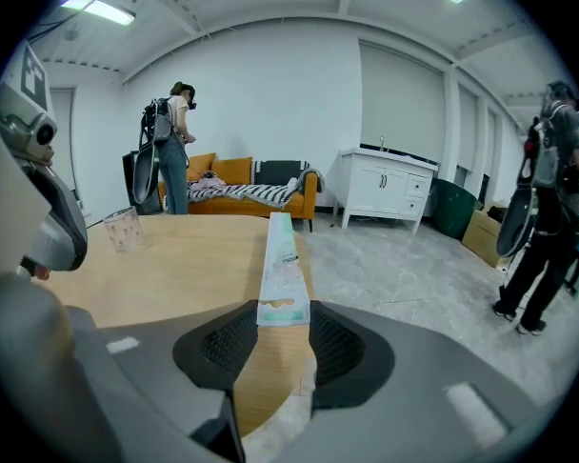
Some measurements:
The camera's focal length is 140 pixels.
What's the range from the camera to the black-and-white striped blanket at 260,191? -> 4.0 ft
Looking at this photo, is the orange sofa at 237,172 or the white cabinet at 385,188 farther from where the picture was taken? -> the orange sofa
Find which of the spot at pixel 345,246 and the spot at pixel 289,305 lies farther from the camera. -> the spot at pixel 345,246
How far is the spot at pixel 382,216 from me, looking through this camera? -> 4.6 ft
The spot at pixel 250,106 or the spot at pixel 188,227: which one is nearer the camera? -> the spot at pixel 188,227
